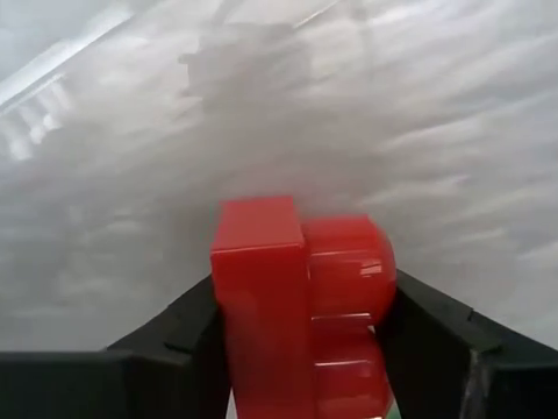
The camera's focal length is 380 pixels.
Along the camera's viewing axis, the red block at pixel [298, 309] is 7.9 centimeters out.
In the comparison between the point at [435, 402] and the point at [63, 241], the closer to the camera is the point at [435, 402].
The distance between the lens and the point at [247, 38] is 9.3 centimeters.
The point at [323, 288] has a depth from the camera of 8.3 centimeters.
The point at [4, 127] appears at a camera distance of 9.5 centimeters.
